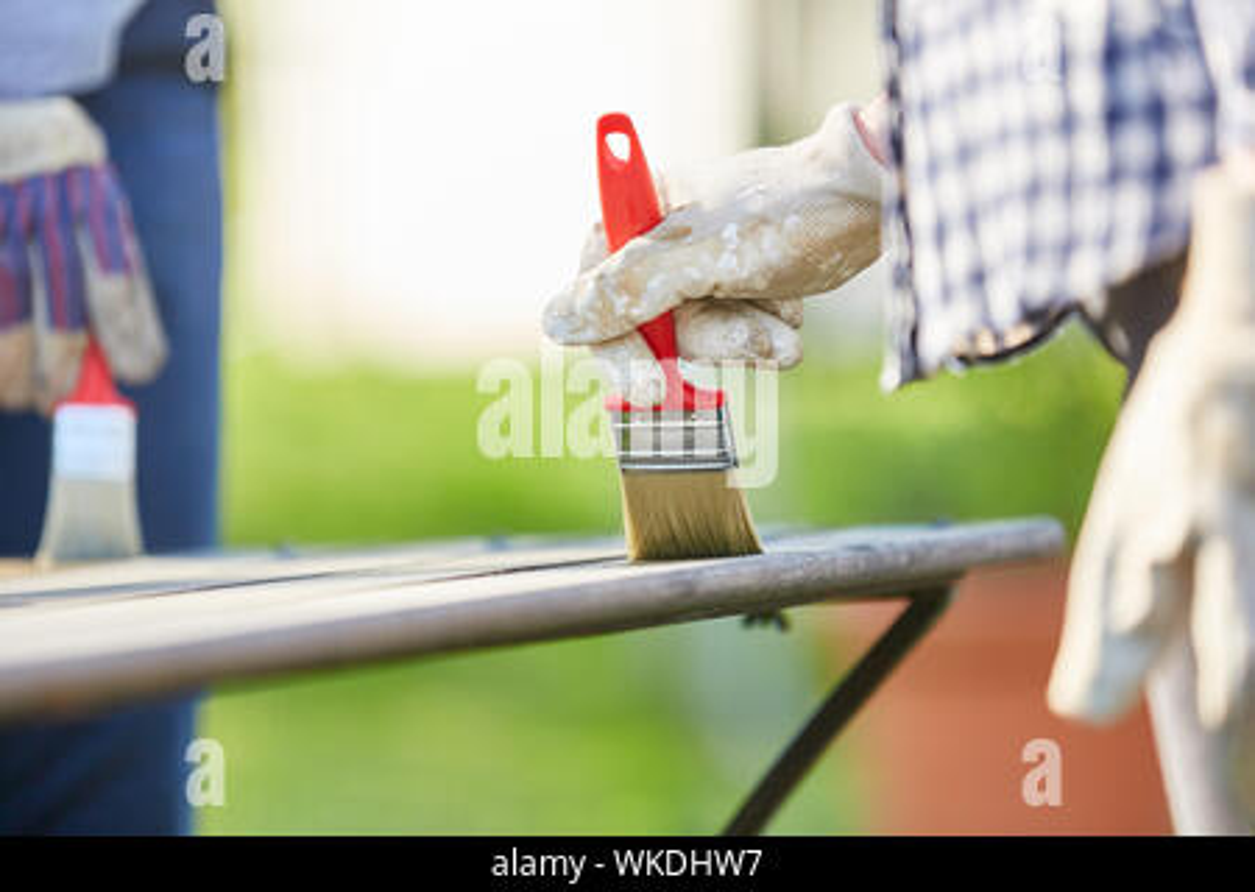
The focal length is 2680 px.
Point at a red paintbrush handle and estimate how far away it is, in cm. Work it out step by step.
Location: (620, 232)
Edges: (609, 115), (679, 408)
Size in pixels = sqrt((679 - 609)^2 + (408 - 115)^2) = 301 px
Real size ≈ 14.2 cm
Depth = focal length * real size / size in pixels = 2680 * 14.2 / 301 = 126.4 cm
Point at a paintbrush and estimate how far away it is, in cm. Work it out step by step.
Location: (681, 422)
Edges: (609, 115), (698, 556)
Size in pixels = sqrt((698 - 609)^2 + (556 - 115)^2) = 450 px
Real size ≈ 21.4 cm
Depth = focal length * real size / size in pixels = 2680 * 21.4 / 450 = 127.4 cm
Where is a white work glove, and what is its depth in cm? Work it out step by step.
Location: (729, 257)
Edges: (564, 344), (879, 165)
Size in pixels = sqrt((879 - 564)^2 + (344 - 165)^2) = 362 px
Real size ≈ 16.7 cm
Depth = focal length * real size / size in pixels = 2680 * 16.7 / 362 = 123.6 cm
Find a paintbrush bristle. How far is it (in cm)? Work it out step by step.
Location: (684, 517)
Edges: (623, 505), (757, 533)
Size in pixels = sqrt((757 - 623)^2 + (533 - 505)^2) = 137 px
Real size ≈ 6.5 cm
Depth = focal length * real size / size in pixels = 2680 * 6.5 / 137 = 127.2 cm
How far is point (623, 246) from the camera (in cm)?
125.8
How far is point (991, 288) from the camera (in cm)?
109.3
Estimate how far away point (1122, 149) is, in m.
1.05
